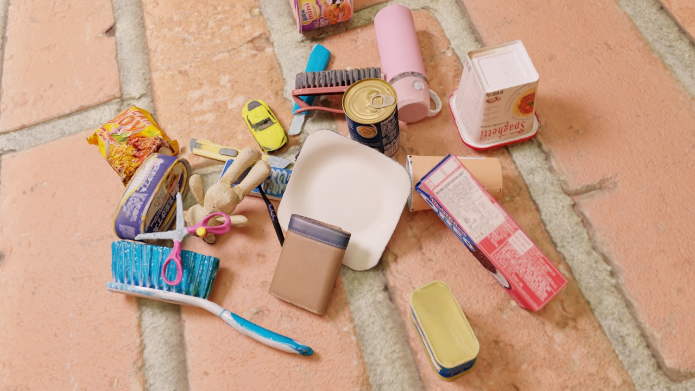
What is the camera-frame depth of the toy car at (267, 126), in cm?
80.1
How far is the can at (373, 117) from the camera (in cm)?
72.3
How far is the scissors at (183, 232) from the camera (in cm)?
67.2
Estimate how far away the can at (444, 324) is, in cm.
58.9
